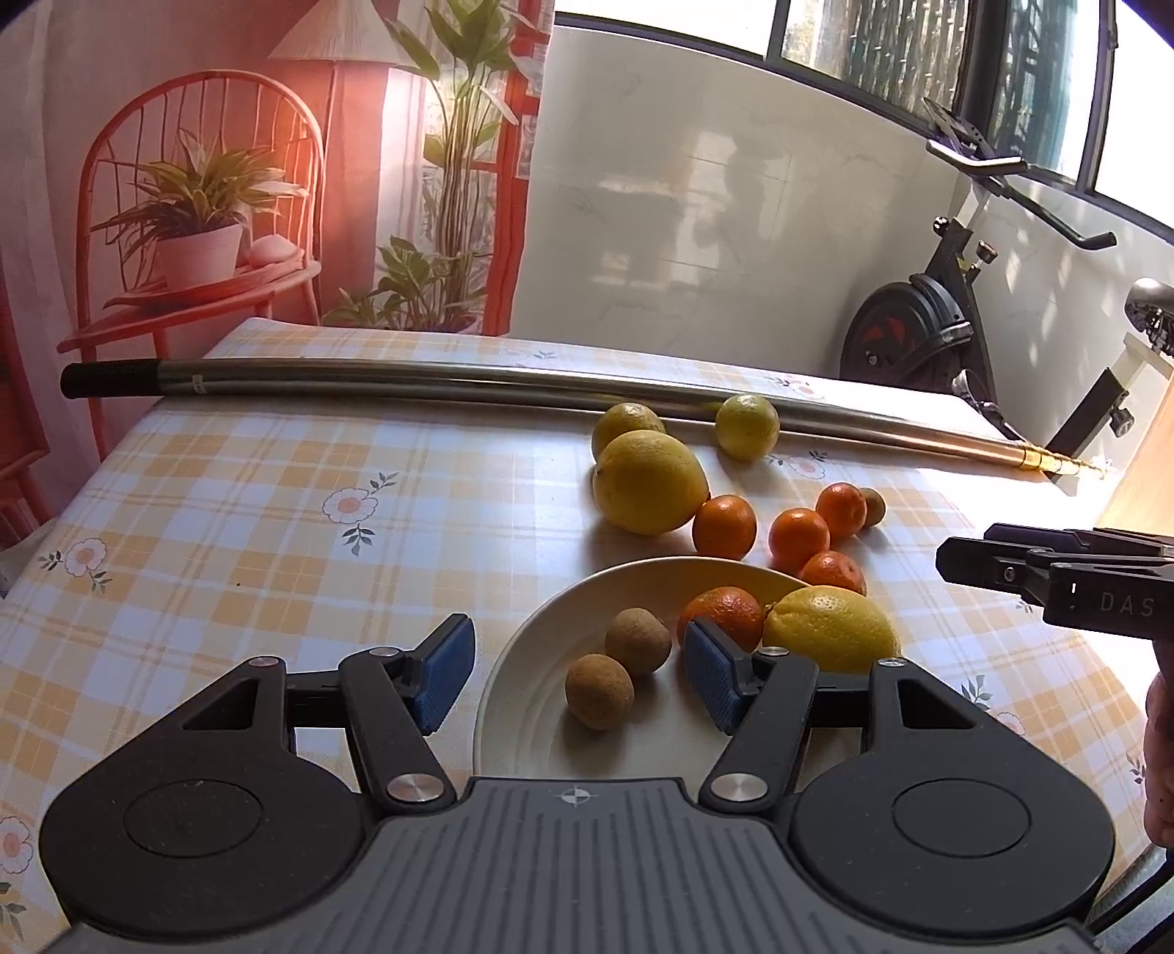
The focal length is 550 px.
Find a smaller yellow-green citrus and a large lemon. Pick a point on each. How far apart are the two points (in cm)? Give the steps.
Smaller yellow-green citrus: pixel (748, 419), depth ≈ 36.8 cm
Large lemon: pixel (650, 485), depth ≈ 27.7 cm
Gap across the image ≈ 9.5 cm
Depth gap = 36.8 - 27.7 = 9.1 cm
Total distance = √(gap across the image² + depth gap²) = √(9.5² + 9.1²) = 13.2 cm
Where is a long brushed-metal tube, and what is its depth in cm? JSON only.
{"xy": [210, 376], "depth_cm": 34.6}
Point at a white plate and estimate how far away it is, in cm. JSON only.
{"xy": [527, 733], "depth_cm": 18.8}
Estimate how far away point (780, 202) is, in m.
1.29
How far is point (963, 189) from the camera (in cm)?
116.9
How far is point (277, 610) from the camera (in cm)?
22.2
